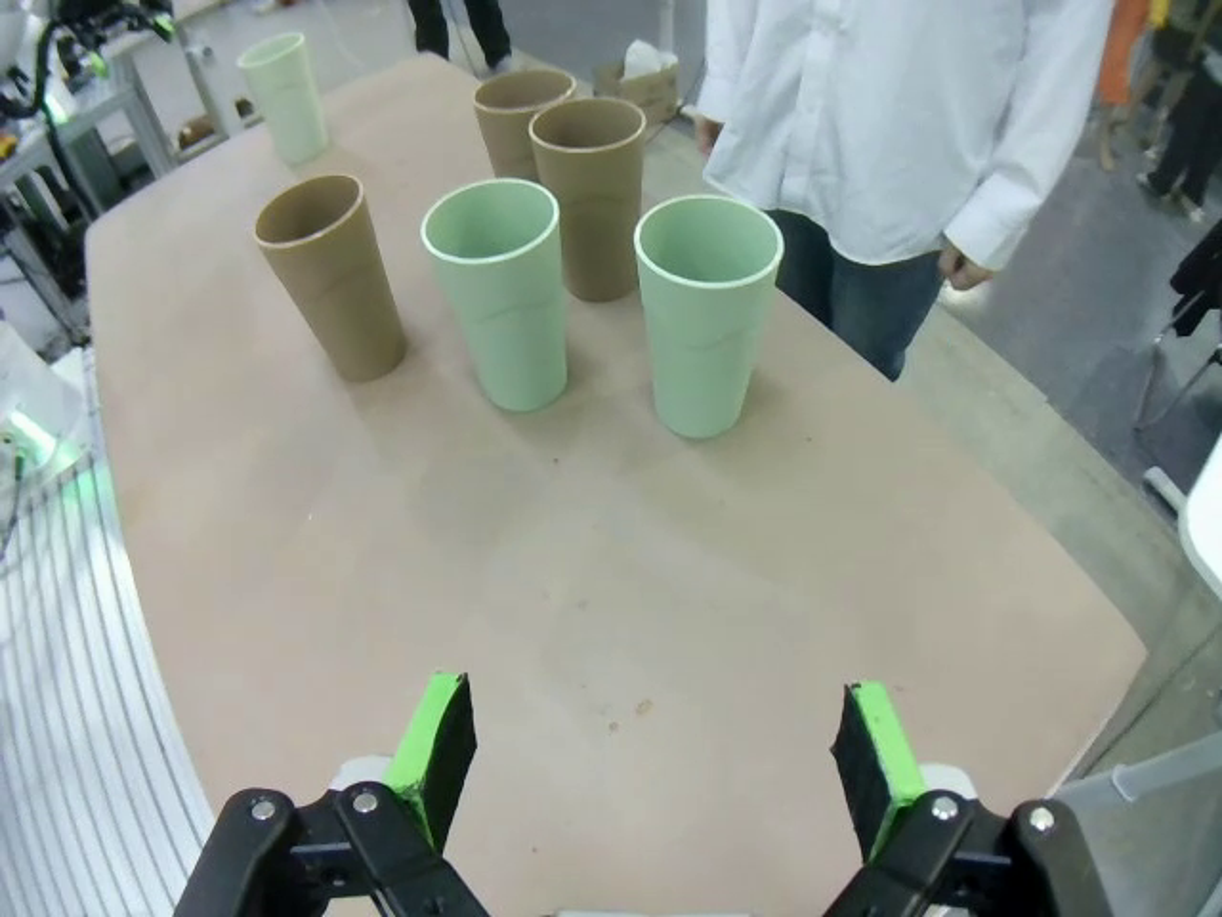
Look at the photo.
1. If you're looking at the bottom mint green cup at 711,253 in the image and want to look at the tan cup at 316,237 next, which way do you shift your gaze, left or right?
Left
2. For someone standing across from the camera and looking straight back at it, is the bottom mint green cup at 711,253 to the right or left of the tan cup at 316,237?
Left
